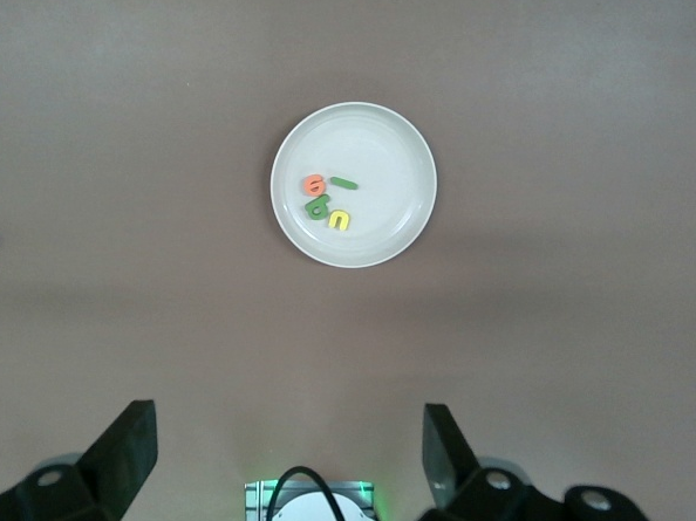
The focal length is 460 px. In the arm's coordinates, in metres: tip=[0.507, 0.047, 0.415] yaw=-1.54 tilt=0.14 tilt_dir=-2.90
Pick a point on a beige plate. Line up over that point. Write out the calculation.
Beige plate: pixel (389, 217)
Spot straight below the gripper: (301, 213)
Error right in the image ≈ 0.110 m
Error up in the image ≈ -0.008 m
Image right, in the arm's axes = (cos(yaw), sin(yaw)) = (cos(-1.54), sin(-1.54)) = (0.031, -1.000)
Image up, in the arm's axes = (-sin(yaw), cos(yaw)) = (1.000, 0.031)
Move = error right × image right + error up × image up = 0.110 × (0.031, -1.000) + (-0.008) × (1.000, 0.031) = (-0.005, -0.110) m
Target = tip + move = (0.507, 0.047) + (-0.005, -0.110) = (0.502, -0.063) m
Distance to move = √((-0.005)² + (-0.110)²) = 0.110 m
Lined up before moving (within 0.02 m)? 0.110 ≥ 0.02, so no
